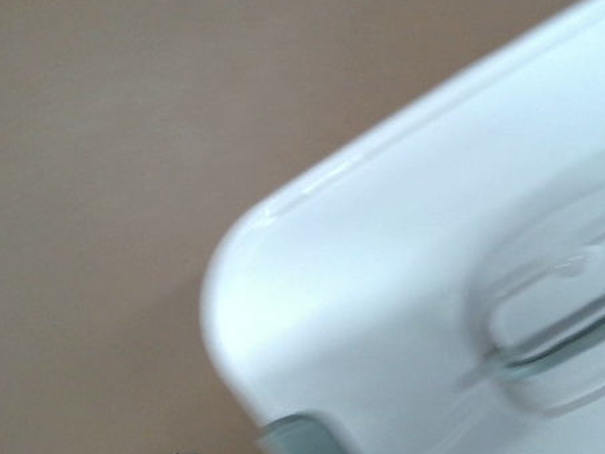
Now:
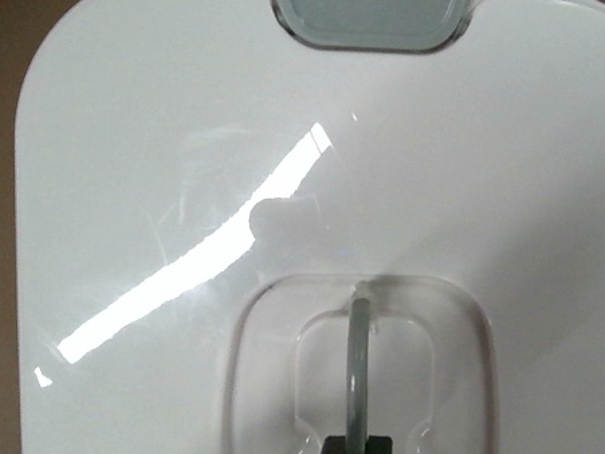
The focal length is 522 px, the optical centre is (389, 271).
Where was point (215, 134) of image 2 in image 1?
out of view
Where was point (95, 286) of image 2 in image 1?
out of view
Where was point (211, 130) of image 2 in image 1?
out of view
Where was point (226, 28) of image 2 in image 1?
out of view
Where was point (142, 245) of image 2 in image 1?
out of view
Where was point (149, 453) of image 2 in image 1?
out of view
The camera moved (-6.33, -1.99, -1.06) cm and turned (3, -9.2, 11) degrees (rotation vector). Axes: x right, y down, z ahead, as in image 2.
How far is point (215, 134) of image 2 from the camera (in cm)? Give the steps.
Match in image 1: out of view, so can't triangulate
Depth by eye ≈ 17.6 cm
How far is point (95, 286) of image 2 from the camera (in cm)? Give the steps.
Match in image 1: out of view, so can't triangulate
Depth by eye ≈ 17.9 cm
